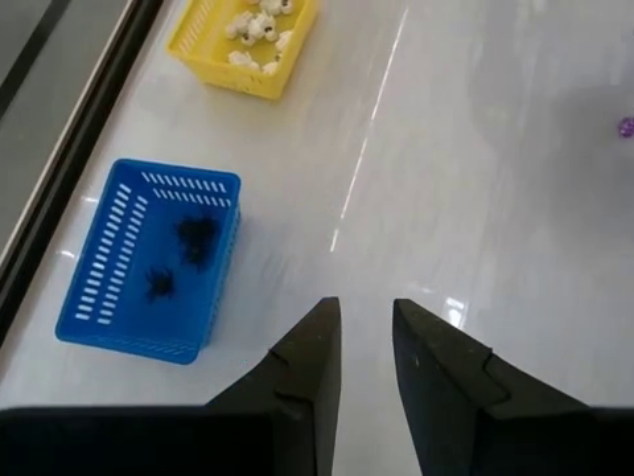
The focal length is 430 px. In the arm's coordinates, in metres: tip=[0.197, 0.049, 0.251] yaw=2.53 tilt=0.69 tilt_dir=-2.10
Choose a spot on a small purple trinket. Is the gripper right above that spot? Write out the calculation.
Small purple trinket: at (629, 123)
Where the gripper would land: (363, 369)
Error right in the image ≈ 0.256 m
Error up in the image ≈ 0.219 m
Image right, in the arm's axes = (cos(yaw), sin(yaw)) = (cos(2.53), sin(2.53)) = (-0.819, 0.574)
Image up, in the arm's axes = (-sin(yaw), cos(yaw)) = (-0.574, -0.819)
Move = error right × image right + error up × image up = 0.256 × (-0.819, 0.574) + 0.219 × (-0.574, -0.819) = (-0.335, -0.032) m
New position = tip + move = (0.197, 0.049) + (-0.335, -0.032) = (-0.138, 0.017) m
Length of the move = √((-0.335)² + (-0.032)²) = 0.337 m
Lined up (within 0.02 m)? 0.337 ≥ 0.02, so no
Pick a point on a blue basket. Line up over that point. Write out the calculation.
Blue basket: at (118, 317)
Where the gripper would land: (363, 369)
Error right in the image ≈ -0.213 m
Error up in the image ≈ 0.042 m
Image right, in the arm's axes = (cos(yaw), sin(yaw)) = (cos(2.53), sin(2.53)) = (-0.819, 0.574)
Image up, in the arm's axes = (-sin(yaw), cos(yaw)) = (-0.574, -0.819)
Move = error right × image right + error up × image up = -0.213 × (-0.819, 0.574) + 0.042 × (-0.574, -0.819) = (0.150, -0.157) m
New position = tip + move = (0.197, 0.049) + (0.150, -0.157) = (0.347, -0.108) m
Length of the move = √(0.150² + (-0.157)²) = 0.217 m
Lined up already (within 0.02 m)? 0.217 ≥ 0.02, so no
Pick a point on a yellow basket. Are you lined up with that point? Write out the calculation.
Yellow basket: at (200, 45)
Where the gripper would land: (363, 369)
Error right in the image ≈ -0.155 m
Error up in the image ≈ 0.310 m
Image right, in the arm's axes = (cos(yaw), sin(yaw)) = (cos(2.53), sin(2.53)) = (-0.819, 0.574)
Image up, in the arm's axes = (-sin(yaw), cos(yaw)) = (-0.574, -0.819)
Move = error right × image right + error up × image up = -0.155 × (-0.819, 0.574) + 0.310 × (-0.574, -0.819) = (-0.051, -0.343) m
New position = tip + move = (0.197, 0.049) + (-0.051, -0.343) = (0.146, -0.294) m
Length of the move = √((-0.051)² + (-0.343)²) = 0.347 m
Lined up (within 0.02 m)? 0.347 ≥ 0.02, so no
